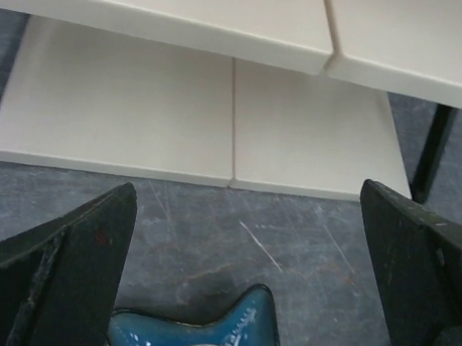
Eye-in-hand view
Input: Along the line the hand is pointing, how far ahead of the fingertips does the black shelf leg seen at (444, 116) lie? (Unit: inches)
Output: about 9.8 in
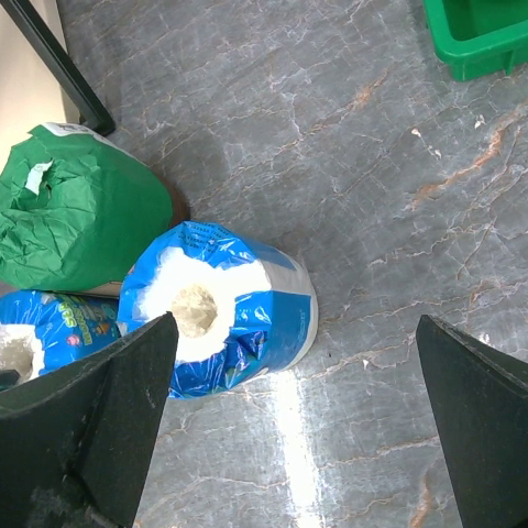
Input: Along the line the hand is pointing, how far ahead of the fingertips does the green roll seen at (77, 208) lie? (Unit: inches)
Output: about 5.3 in
